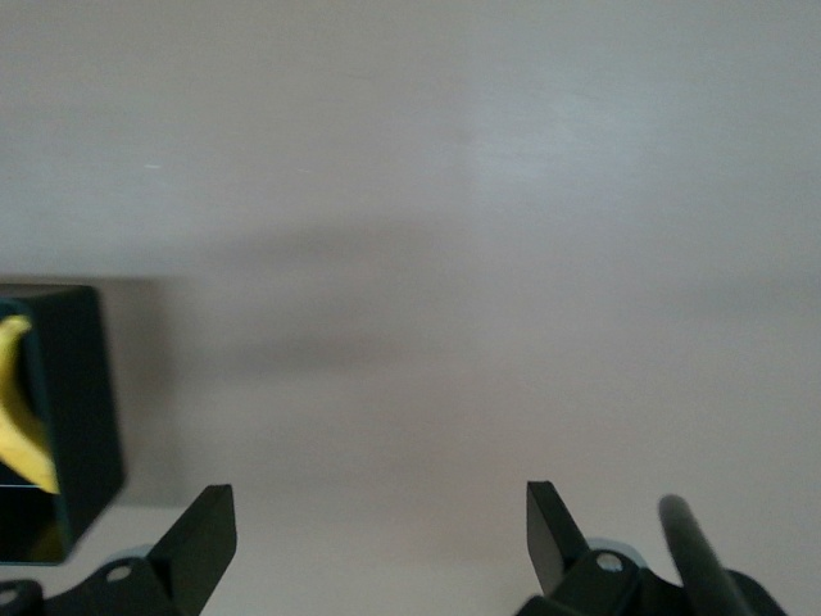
**Question:** Measured only along the gripper's pointing direction, how far away from the fingertips is the banana?
**Answer:** about 25.6 centimetres

**Question:** Is the banana sitting left or right of the fingertips?
**Answer:** left

